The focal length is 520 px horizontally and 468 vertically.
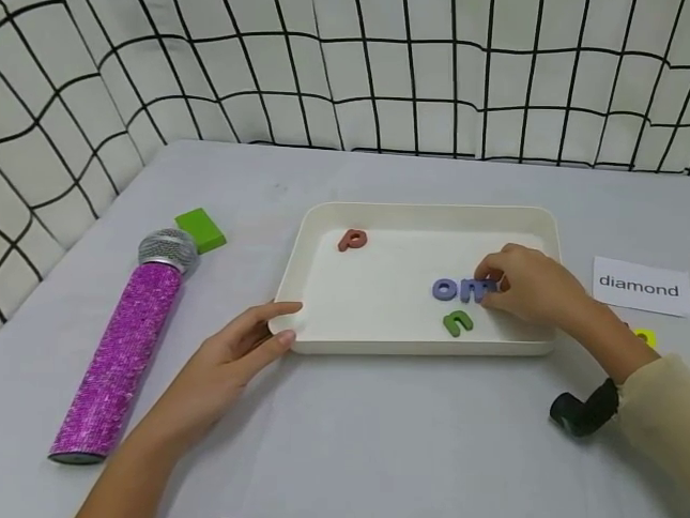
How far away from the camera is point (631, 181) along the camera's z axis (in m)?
0.596

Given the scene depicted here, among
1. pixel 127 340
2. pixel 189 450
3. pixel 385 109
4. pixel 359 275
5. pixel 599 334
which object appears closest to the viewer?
pixel 599 334

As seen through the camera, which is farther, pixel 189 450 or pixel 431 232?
pixel 431 232

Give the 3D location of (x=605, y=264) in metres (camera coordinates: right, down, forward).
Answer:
(0.277, 0.010, 0.520)

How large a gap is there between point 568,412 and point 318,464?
20.1cm

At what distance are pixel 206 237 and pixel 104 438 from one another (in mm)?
224

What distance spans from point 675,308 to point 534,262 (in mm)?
182

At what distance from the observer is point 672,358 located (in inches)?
13.94

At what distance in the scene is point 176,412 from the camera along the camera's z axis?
1.366ft

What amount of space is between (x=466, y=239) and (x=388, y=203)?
0.103 meters

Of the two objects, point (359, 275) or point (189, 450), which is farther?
point (359, 275)

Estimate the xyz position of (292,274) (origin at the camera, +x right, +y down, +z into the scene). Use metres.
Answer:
(-0.050, 0.016, 0.574)

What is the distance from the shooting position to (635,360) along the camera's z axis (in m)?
0.358

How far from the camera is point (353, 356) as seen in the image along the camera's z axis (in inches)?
19.55

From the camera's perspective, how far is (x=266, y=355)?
462 mm

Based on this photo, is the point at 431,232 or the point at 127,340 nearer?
the point at 127,340

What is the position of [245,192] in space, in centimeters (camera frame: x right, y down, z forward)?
(-11.4, -9.0, 67.1)

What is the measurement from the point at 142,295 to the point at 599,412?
1.337ft

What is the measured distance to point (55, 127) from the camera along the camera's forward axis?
595 millimetres

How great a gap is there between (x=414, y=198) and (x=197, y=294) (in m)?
0.248

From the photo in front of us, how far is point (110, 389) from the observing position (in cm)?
48.5

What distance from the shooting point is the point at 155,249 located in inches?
22.46

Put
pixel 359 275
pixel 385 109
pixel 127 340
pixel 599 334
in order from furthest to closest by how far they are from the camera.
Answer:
pixel 385 109 > pixel 359 275 > pixel 127 340 > pixel 599 334
